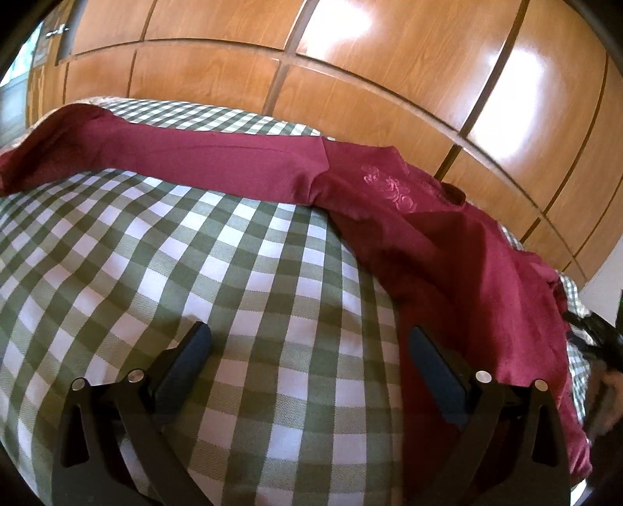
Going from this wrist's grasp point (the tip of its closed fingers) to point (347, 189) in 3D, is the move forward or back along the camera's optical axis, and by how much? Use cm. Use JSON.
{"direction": "forward", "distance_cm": 6.3}

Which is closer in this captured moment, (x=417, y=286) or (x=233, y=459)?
(x=233, y=459)

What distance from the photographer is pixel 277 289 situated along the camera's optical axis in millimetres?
133

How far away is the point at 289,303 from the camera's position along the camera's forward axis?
0.128 metres

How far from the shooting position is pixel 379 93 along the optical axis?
1.245ft

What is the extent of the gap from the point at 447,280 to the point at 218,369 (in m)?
0.151

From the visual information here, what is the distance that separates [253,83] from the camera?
1.251 feet

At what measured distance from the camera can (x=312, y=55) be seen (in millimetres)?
338

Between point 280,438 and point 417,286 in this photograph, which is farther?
point 417,286

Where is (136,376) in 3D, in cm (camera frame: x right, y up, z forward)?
(-6.2, -4.0, 6.1)

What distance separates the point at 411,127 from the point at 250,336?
498 millimetres

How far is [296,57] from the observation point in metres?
0.343

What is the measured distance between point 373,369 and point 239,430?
73 mm

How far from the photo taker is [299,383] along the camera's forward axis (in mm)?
98

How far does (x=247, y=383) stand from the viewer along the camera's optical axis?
9.1cm

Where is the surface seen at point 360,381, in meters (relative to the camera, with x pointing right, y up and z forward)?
(0.024, -0.059, 0.108)

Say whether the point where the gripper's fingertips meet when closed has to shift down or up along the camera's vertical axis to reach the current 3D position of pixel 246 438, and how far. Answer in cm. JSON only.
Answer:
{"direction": "down", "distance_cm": 3.4}

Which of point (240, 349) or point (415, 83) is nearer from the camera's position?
point (240, 349)

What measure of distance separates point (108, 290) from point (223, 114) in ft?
1.097

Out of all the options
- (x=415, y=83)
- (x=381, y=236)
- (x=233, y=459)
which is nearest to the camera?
(x=233, y=459)

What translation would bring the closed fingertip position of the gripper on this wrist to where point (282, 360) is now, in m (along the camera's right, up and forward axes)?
(-0.013, -0.010, -0.027)

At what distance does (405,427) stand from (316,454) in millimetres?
50

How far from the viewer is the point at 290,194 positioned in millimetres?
203

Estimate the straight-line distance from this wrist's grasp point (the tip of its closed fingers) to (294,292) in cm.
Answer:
2.1

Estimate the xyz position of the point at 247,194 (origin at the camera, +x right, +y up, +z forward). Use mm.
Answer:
(-53, 56, 191)

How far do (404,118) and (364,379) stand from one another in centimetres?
48.8

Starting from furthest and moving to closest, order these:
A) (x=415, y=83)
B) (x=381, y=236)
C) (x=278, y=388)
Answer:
(x=415, y=83), (x=381, y=236), (x=278, y=388)
